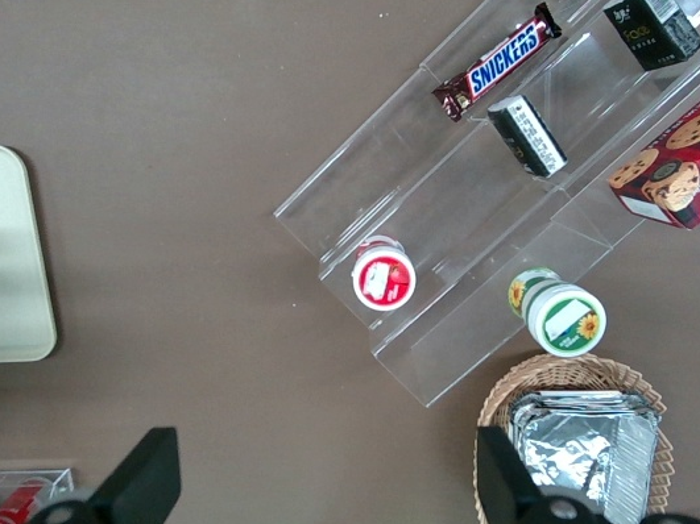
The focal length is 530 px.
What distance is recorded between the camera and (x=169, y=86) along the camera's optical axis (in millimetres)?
568

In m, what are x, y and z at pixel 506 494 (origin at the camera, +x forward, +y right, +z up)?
(0.112, 0.033, -0.050)

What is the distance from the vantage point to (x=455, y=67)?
55.3 centimetres

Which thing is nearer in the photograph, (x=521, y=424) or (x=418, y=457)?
(x=521, y=424)

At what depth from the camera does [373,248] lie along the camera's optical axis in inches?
16.69

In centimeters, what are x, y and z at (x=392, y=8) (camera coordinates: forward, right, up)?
(54.6, 4.4, 26.7)

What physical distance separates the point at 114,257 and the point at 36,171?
12.3 centimetres

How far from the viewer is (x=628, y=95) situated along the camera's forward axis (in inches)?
21.79

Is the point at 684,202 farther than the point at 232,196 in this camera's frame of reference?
No

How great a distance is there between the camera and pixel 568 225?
1.581 feet

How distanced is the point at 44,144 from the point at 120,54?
132mm

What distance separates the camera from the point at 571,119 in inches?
22.22

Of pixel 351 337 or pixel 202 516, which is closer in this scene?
pixel 351 337

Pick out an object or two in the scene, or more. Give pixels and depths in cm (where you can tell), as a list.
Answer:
- brown counter (173, 137): 58.1 cm
- clear tiered stand (487, 204)

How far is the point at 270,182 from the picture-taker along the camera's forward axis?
59.2 cm

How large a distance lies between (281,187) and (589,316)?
356mm

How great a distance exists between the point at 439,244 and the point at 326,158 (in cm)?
16.3

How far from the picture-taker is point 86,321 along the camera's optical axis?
0.640 m
